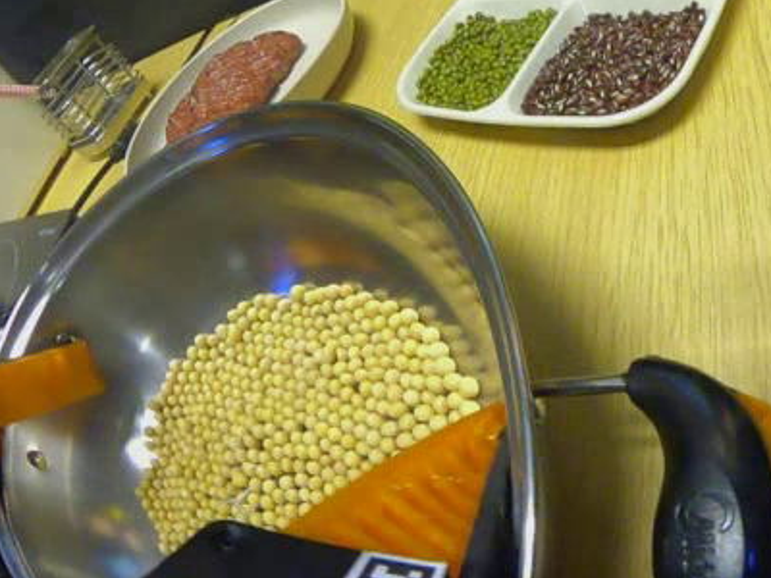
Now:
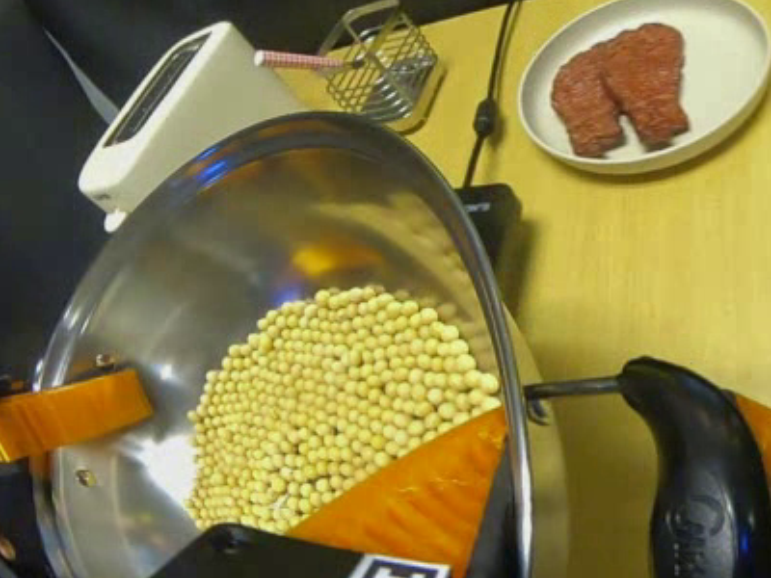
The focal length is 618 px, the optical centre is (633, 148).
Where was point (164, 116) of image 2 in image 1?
out of view
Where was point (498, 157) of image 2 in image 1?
hidden
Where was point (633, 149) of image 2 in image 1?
hidden
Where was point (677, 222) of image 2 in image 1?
hidden
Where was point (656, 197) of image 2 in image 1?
hidden
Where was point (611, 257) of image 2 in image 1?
hidden
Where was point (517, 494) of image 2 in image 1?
on the gripper
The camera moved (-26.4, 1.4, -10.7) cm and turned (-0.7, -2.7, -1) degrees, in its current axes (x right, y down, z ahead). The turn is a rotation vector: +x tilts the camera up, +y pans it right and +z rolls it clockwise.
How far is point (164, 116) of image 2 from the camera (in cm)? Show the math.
Match in image 1: out of view, so can't triangulate
Depth ≈ 42.2 cm
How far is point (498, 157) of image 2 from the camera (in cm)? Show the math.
Match in image 1: hidden, so can't triangulate
Depth ≈ 49.8 cm
